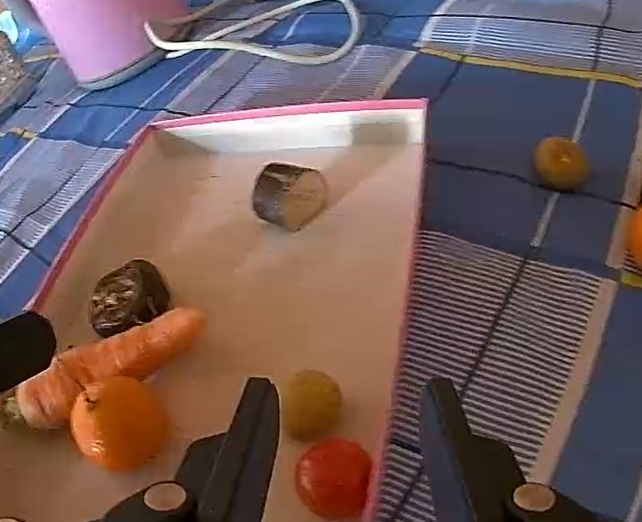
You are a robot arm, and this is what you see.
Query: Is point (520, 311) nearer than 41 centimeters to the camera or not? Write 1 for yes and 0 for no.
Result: 1
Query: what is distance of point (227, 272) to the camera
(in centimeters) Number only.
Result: 27.9
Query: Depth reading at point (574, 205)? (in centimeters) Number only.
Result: 25.4
